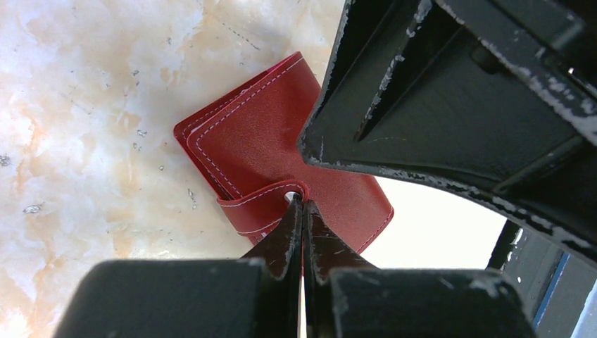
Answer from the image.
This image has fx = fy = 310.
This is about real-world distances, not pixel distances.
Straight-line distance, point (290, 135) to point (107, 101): 87 mm.
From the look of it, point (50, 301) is 145 mm from the camera.
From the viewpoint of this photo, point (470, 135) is 73 mm away.
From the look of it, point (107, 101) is 141 mm from the camera.
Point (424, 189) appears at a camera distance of 210 mm.
